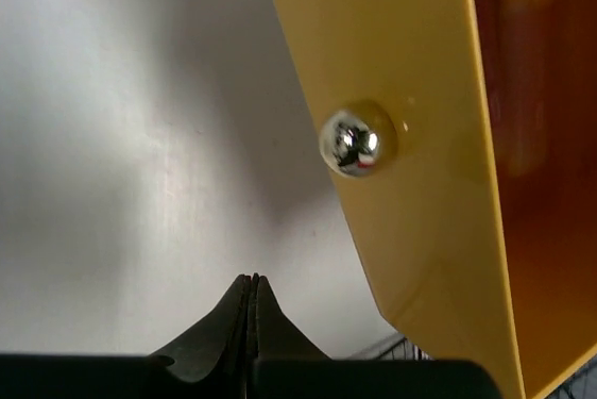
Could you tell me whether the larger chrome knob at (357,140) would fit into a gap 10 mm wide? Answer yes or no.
No.

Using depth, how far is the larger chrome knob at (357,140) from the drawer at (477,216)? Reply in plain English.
As the crow flies, the larger chrome knob at (357,140) to the drawer at (477,216) is 39 mm.

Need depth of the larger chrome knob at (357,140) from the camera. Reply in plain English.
The range from the camera to the larger chrome knob at (357,140) is 122 mm.

